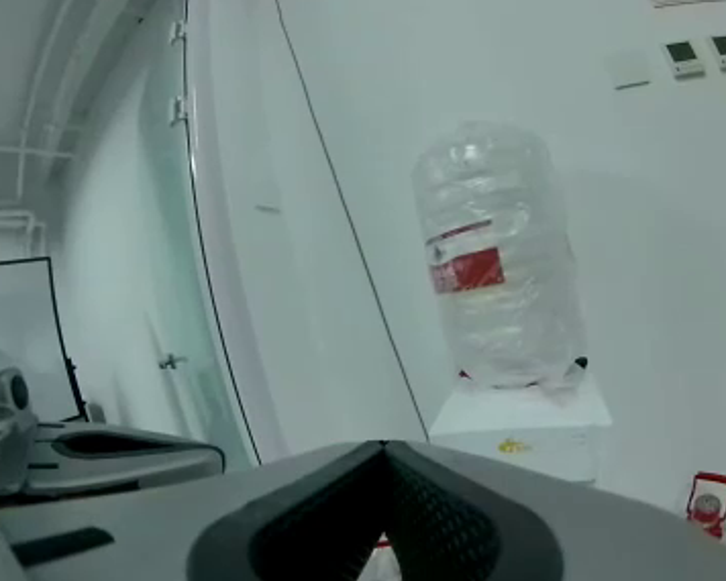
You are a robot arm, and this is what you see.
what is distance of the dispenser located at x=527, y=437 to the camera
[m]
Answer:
0.409 m.
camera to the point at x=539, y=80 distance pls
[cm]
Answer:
54.0 cm.
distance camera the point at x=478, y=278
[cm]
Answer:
45.7 cm.
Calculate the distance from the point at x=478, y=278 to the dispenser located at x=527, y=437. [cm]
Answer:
26.1 cm.
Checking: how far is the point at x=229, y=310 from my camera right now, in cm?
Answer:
73.8 cm.
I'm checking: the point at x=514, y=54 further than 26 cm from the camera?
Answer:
Yes.
